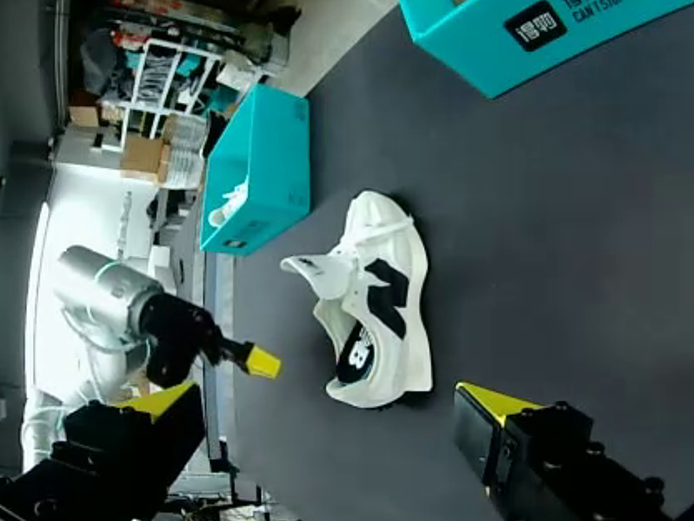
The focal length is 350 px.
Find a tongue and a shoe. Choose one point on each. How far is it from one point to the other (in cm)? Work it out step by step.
Tongue: pixel (327, 272), depth ≈ 39.2 cm
Shoe: pixel (366, 283), depth ≈ 41.2 cm
Gap across the image ≈ 4.9 cm
Depth gap = 41.2 - 39.2 = 2.0 cm
Straight-line distance = √(gap across the image² + depth gap²) = √(4.9² + 2.0²) = 5.3 cm
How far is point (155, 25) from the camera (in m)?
2.406
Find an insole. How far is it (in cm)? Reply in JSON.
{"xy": [360, 350], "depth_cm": 41.1}
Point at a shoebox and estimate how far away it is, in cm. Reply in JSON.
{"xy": [263, 147], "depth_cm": 66.6}
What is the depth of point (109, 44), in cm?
237.5
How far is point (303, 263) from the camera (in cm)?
38.3
